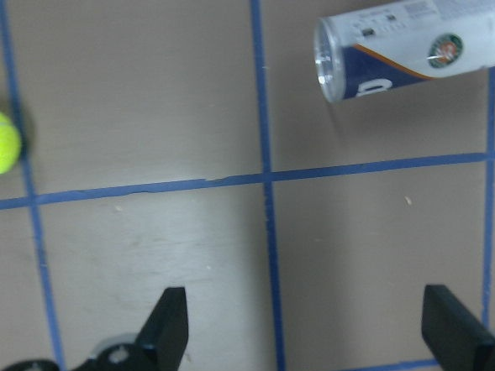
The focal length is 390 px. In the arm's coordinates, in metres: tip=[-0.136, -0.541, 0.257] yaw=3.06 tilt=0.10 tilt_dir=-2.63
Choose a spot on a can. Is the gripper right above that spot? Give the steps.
Can: pixel (392, 45)
Where the gripper would land: (271, 200)
Gap right in the image ≈ 0.097 m
Gap up in the image ≈ 0.137 m
Image right, in the arm's axes = (cos(yaw), sin(yaw)) = (cos(3.06), sin(3.06)) = (-0.997, 0.082)
Image up, in the arm's axes = (-sin(yaw), cos(yaw)) = (-0.082, -0.997)
Move = gap right × image right + gap up × image up = 0.097 × (-0.997, 0.082) + 0.137 × (-0.082, -0.997) = (-0.108, -0.129) m
Goal = tip + move = (-0.136, -0.541) + (-0.108, -0.129) = (-0.244, -0.670) m
Length of the move = √((-0.108)² + (-0.129)²) = 0.168 m
Lined up (within 0.02 m)? 0.168 ≥ 0.02, so no
